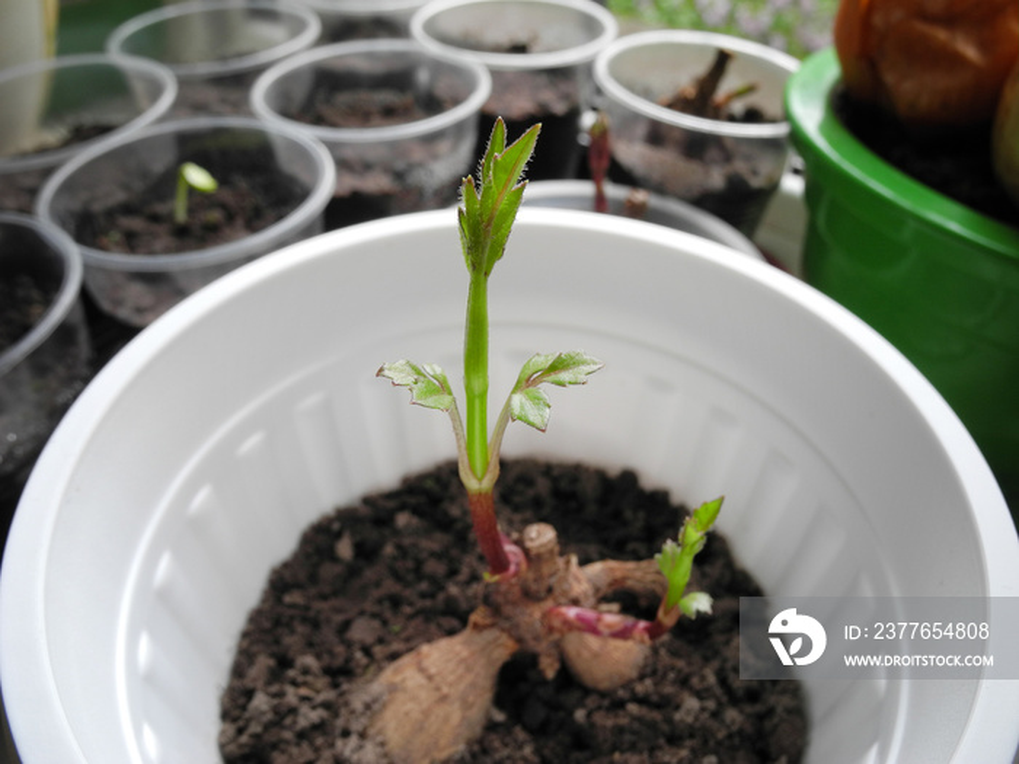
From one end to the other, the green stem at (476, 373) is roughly 3.3 centimeters.
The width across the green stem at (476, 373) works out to 0.4 centimeters.
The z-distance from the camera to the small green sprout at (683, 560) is 20.1 centimeters.
